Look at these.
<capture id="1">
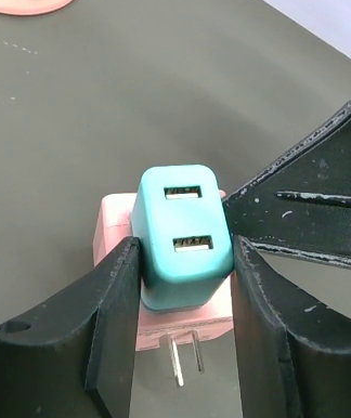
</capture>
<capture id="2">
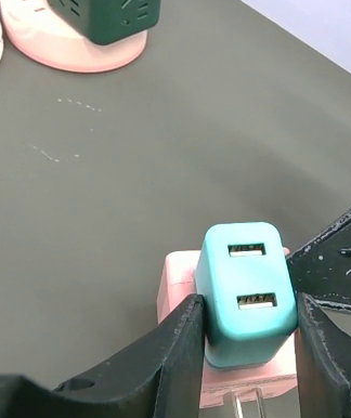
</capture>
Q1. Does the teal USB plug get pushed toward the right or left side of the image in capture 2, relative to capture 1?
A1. Right.

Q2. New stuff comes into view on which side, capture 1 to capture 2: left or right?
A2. Left.

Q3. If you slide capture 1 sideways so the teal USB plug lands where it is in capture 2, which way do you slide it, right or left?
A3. Right.

